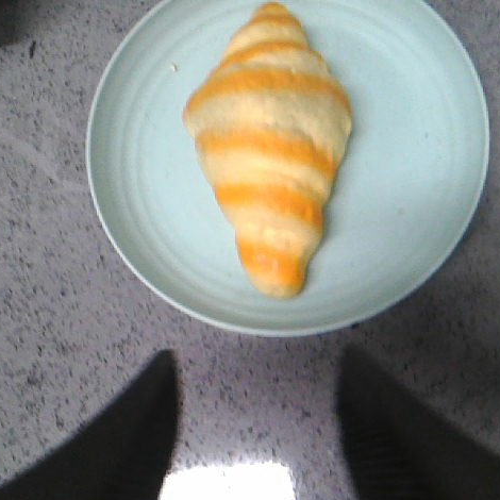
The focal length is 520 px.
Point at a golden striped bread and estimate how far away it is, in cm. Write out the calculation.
Pixel: (266, 119)
Opposite edges: (208, 179), (350, 120)
Span in pixels = sqrt((350 - 208)^2 + (179 - 120)^2) = 154 px
Physical span: about 7.7 cm
Distance = focal length * physical span / span in pixels = 520 * 7.7 / 154 = 26.0 cm
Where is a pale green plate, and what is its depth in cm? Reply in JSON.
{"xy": [399, 212], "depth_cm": 26.9}
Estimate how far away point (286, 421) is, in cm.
25.3
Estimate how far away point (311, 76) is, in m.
0.251
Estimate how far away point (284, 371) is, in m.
0.259
